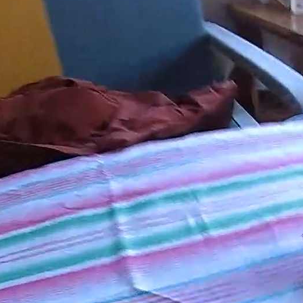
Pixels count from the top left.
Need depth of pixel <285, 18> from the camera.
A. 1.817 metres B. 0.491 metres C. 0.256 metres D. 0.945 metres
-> D.
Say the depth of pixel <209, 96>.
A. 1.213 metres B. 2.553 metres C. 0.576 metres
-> C.
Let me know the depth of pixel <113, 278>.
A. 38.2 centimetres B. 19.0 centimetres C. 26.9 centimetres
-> C.
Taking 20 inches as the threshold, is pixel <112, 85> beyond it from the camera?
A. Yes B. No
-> A.
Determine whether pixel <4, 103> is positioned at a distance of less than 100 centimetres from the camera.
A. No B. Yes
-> B.
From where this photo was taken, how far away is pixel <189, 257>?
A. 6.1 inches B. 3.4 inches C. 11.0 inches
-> C.
